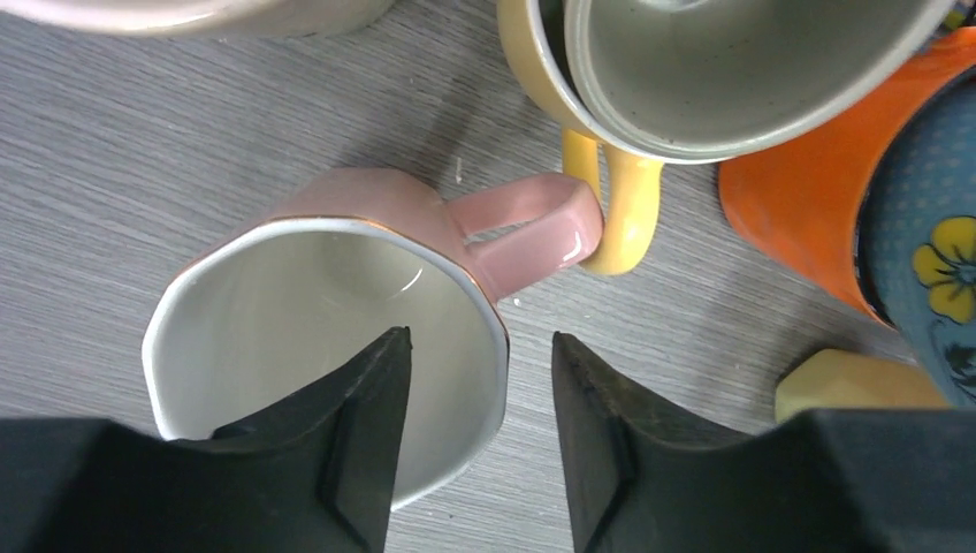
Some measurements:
the light blue cup @ <916, 244> side-to-side offset from the gripper axis (metres) ... 0.117 right
the pink mug @ <360, 262> separation from fingertips (metres) ... 0.091
camera-to-light blue cup @ <916, 244> distance (metres) ... 0.132
